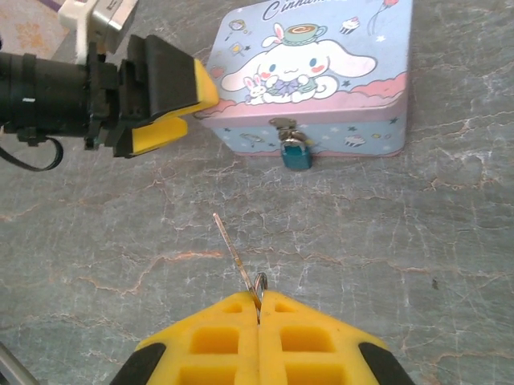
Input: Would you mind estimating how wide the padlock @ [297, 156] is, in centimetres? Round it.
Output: That'd be about 3 centimetres.
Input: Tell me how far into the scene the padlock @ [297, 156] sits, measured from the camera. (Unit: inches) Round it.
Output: About 11 inches.
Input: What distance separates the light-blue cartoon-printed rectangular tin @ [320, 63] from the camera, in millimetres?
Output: Maybe 239 millimetres.
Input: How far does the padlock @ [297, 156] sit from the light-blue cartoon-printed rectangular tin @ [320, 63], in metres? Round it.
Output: That's roughly 0.08 metres.
